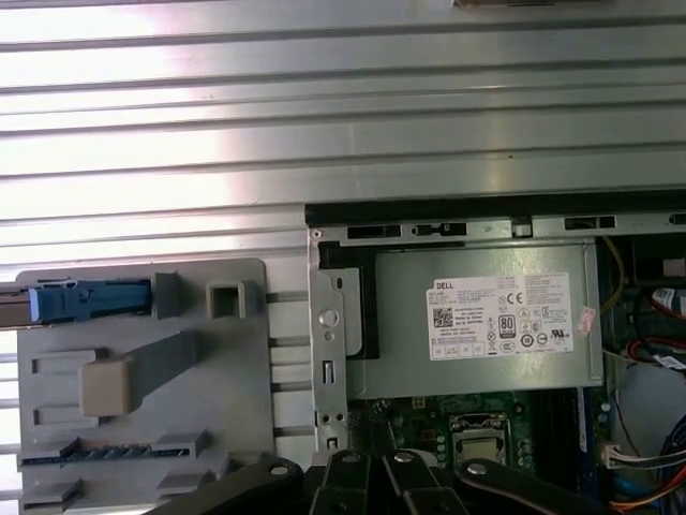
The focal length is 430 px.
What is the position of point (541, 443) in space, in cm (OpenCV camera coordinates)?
(17.0, 15.5, 35.9)

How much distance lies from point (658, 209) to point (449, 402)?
218 mm

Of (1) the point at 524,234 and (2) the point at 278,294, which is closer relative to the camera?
(1) the point at 524,234

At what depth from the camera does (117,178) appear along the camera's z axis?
378mm

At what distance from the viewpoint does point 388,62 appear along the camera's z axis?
385 mm

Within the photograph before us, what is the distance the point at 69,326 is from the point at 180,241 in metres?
0.12

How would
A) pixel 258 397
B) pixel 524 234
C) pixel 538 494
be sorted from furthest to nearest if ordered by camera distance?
pixel 258 397
pixel 524 234
pixel 538 494

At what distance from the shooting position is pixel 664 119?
38.9 cm

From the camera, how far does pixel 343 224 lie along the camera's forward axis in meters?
0.21

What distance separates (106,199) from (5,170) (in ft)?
0.31

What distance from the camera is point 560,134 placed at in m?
0.39

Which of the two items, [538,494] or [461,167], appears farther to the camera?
[461,167]

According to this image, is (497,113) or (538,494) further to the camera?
(497,113)

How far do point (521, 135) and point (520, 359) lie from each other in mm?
245

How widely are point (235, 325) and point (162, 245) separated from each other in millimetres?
98

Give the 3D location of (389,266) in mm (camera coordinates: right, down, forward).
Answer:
(24, 2, 221)

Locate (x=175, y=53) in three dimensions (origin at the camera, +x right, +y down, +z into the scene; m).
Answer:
(-0.153, -0.190, 0.382)

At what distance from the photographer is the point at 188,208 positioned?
1.243ft

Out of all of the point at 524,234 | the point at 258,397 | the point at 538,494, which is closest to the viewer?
the point at 538,494

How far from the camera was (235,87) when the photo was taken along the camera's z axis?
1.254 feet

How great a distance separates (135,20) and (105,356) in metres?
0.30

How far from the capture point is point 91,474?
362 millimetres

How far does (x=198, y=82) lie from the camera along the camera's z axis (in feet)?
1.25
